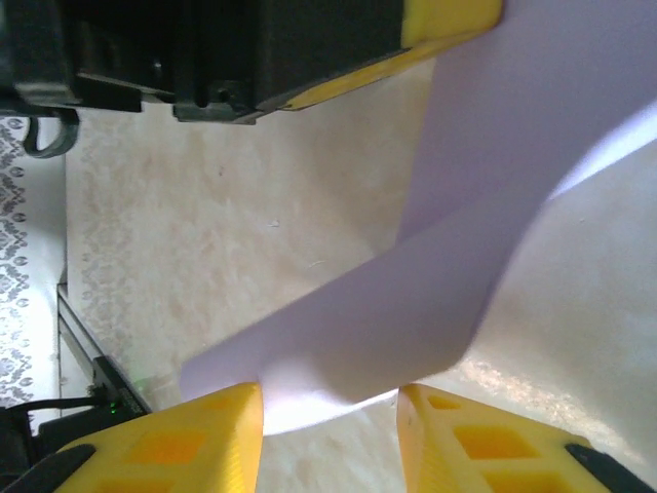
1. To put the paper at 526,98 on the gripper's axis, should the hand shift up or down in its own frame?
Up.
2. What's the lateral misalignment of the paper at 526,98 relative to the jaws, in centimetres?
5.2 cm to the right.
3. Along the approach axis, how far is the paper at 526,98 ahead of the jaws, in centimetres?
4.5 cm.
